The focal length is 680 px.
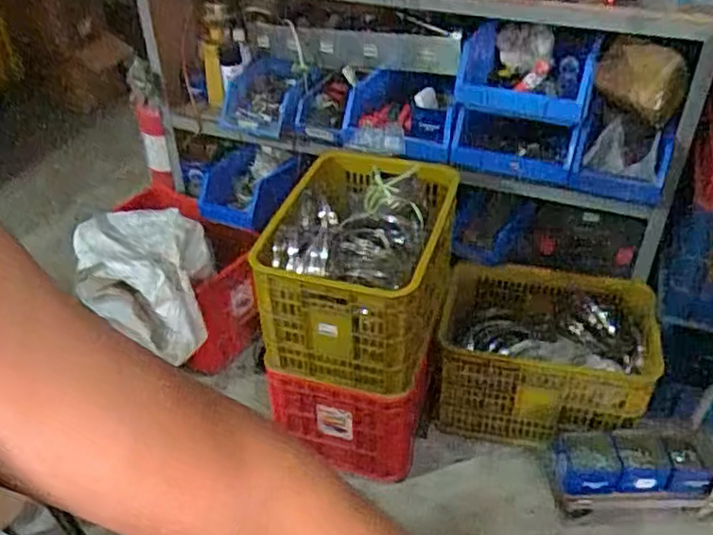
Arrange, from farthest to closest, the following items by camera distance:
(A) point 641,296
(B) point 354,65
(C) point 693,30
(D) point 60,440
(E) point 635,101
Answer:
(B) point 354,65 → (A) point 641,296 → (E) point 635,101 → (C) point 693,30 → (D) point 60,440

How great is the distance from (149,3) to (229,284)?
0.826 meters

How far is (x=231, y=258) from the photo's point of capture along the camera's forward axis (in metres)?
2.041

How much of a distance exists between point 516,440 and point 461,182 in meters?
0.701

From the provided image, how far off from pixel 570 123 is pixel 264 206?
0.928 m

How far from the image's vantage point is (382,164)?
5.929 ft

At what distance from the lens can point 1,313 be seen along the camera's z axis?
0.274 m

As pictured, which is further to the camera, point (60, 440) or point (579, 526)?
point (579, 526)

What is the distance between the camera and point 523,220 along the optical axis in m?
1.851

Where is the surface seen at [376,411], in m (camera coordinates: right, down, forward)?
(0.048, 0.342, 1.616)

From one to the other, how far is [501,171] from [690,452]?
83.0cm

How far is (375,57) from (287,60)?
0.942ft

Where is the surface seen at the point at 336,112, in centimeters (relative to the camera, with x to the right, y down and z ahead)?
(-5.6, -42.5, 186.3)

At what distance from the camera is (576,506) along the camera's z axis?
64.91 inches

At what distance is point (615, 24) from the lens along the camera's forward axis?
56.71 inches

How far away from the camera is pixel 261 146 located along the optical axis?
2040 millimetres

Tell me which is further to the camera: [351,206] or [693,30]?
[351,206]

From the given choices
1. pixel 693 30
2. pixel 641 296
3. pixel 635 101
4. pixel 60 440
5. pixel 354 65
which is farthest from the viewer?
pixel 354 65

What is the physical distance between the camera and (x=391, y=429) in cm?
164.0

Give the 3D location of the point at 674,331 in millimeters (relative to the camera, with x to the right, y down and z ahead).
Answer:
(805, 161, 1724)

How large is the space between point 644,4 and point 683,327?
79.5 centimetres

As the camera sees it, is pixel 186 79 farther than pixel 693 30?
Yes

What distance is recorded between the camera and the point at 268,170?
2.046m
